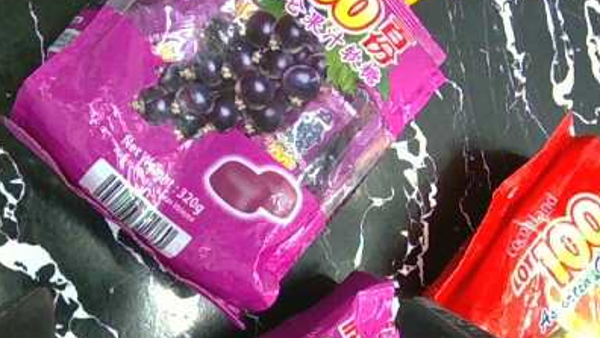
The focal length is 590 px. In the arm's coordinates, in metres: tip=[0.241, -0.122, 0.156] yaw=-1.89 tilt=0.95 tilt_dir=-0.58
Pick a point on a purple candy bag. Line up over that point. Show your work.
Purple candy bag: pixel (246, 71)
Where the gripper would land: (130, 277)
Offset right in the picture ~ 0.033 m
Offset up in the picture ~ 0.085 m
Picture right, in the arm's axes = (cos(yaw), sin(yaw)) = (cos(-1.89), sin(-1.89)) = (-0.314, -0.949)
Picture up, in the arm's axes = (-sin(yaw), cos(yaw)) = (0.949, -0.314)
Move = offset right * picture right + offset up * picture up = 0.033 * (-0.314, -0.949) + 0.085 * (0.949, -0.314) = (0.070, -0.058) m
Goal = tip + move = (0.241, -0.122) + (0.070, -0.058) = (0.311, -0.180) m
Distance to move = sqrt(0.070**2 + (-0.058)**2) = 0.091 m
Lined up to begin with (within 0.02 m)? 0.091 >= 0.02, so no
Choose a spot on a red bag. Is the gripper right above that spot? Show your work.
Red bag: pixel (576, 272)
Where the gripper would land: (130, 277)
Offset right in the picture ~ 0.229 m
Offset up in the picture ~ 0.003 m
Picture right, in the arm's axes = (cos(yaw), sin(yaw)) = (cos(-1.89), sin(-1.89)) = (-0.314, -0.949)
Picture up, in the arm's axes = (-sin(yaw), cos(yaw)) = (0.949, -0.314)
Move = offset right * picture right + offset up * picture up = 0.229 * (-0.314, -0.949) + 0.003 * (0.949, -0.314) = (-0.069, -0.218) m
Goal = tip + move = (0.241, -0.122) + (-0.069, -0.218) = (0.172, -0.340) m
Distance to move = sqrt((-0.069)**2 + (-0.218)**2) = 0.229 m
Lined up (within 0.02 m)? 0.229 >= 0.02, so no
